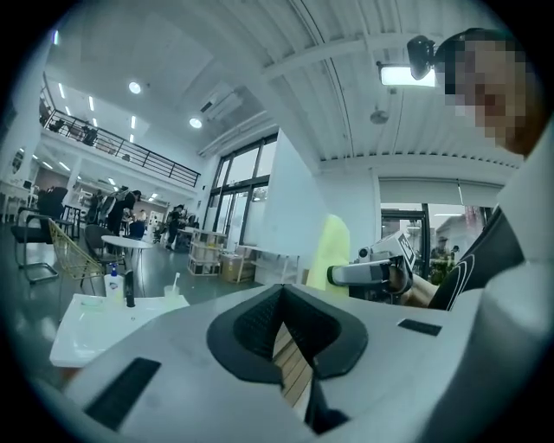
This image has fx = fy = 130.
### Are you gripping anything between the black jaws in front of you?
No, I can't see any object held between the black jaws.

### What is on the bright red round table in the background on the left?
The round table in the background on the left is white, not red.

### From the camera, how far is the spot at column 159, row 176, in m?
Roughly 4.1 metres

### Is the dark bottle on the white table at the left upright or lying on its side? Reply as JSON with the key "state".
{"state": "upright"}

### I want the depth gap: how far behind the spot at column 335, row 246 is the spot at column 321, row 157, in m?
Roughly 2.2 metres

